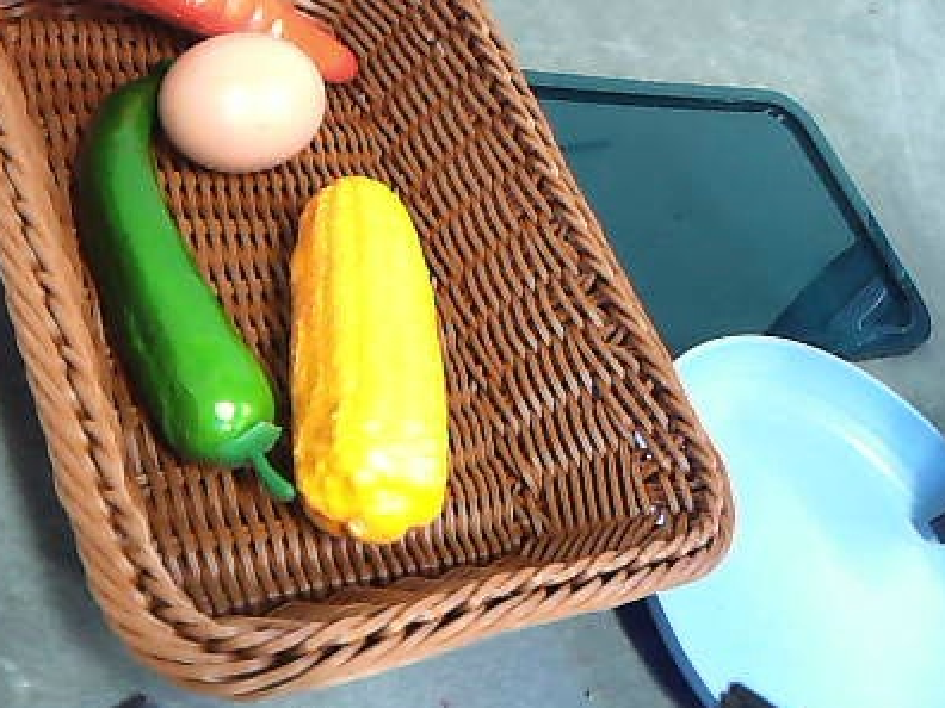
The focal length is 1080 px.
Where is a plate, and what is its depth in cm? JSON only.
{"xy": [855, 578], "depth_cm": 43.4}
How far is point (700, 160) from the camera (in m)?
0.536
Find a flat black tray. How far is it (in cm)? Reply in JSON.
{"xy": [688, 199], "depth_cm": 51.5}
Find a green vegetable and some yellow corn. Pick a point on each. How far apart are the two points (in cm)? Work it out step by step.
Green vegetable: at (165, 303), depth ~ 30.7 cm
Yellow corn: at (371, 363), depth ~ 30.7 cm
Difference in the image plane ~ 6.0 cm
Depth difference = 30.7 - 30.7 = 0.0 cm
Straight-line distance = sqrt(difference in the image plane**2 + depth difference**2) = sqrt(6.0**2 + 0.0**2) = 6.0 cm
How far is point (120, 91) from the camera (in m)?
0.359
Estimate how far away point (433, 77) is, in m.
0.411
